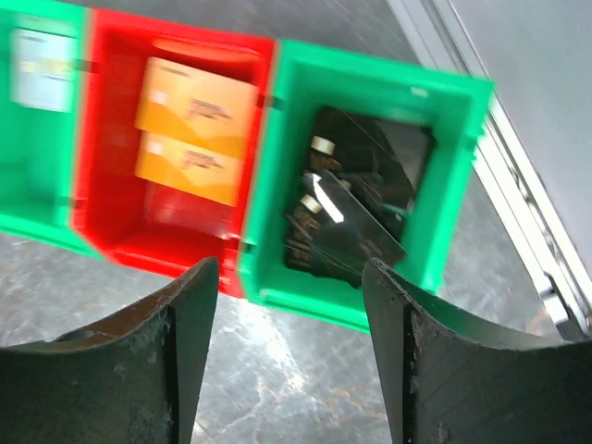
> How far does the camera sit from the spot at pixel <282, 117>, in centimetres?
It's 21.1cm away.
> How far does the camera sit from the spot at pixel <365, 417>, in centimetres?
It's 31.8cm away.
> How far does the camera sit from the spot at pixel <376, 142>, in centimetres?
It's 25.4cm away.
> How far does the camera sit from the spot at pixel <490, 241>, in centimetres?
It's 27.9cm away.
